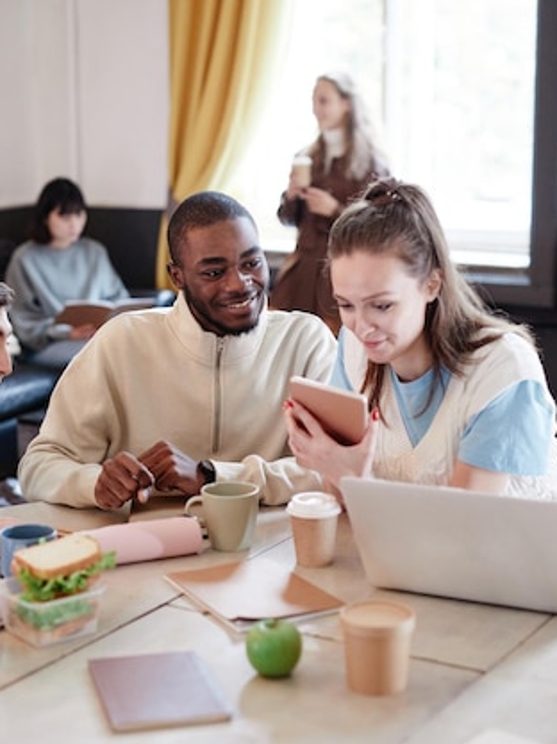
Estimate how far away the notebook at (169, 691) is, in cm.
167.2
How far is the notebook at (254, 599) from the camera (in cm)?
197.8
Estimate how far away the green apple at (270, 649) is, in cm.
169.7
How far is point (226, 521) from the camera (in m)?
2.156
